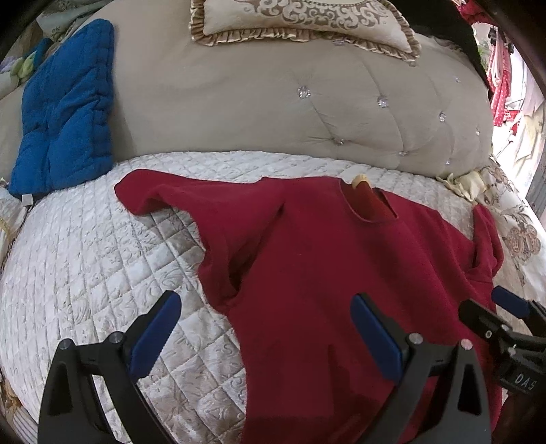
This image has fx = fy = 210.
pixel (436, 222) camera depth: 23 centimetres
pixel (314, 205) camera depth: 25 centimetres
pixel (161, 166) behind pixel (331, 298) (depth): 20 centimetres
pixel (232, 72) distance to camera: 31 centimetres
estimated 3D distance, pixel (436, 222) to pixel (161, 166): 50 centimetres
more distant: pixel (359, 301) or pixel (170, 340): pixel (170, 340)
